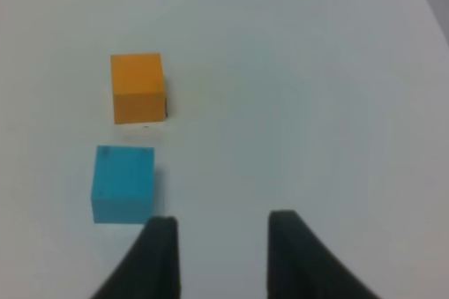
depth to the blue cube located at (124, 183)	36 centimeters
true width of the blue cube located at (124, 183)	4 centimeters
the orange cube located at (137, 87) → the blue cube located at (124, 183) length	8 centimeters
